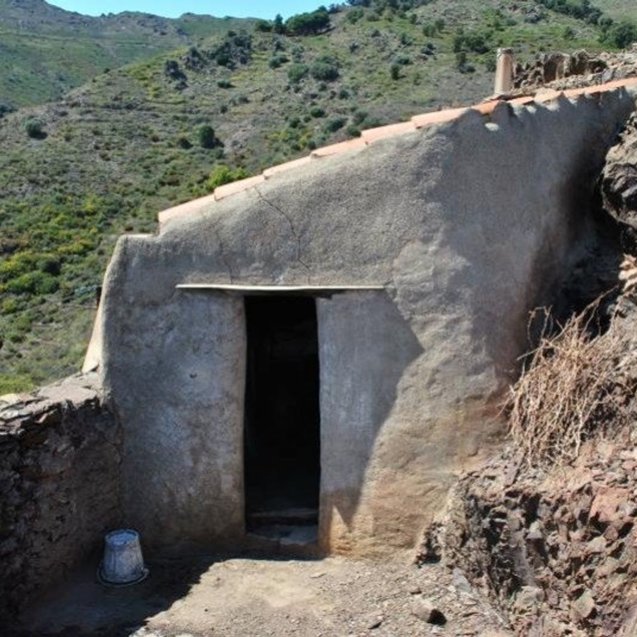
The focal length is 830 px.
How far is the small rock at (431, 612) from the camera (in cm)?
579.7
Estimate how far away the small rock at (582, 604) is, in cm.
490.6
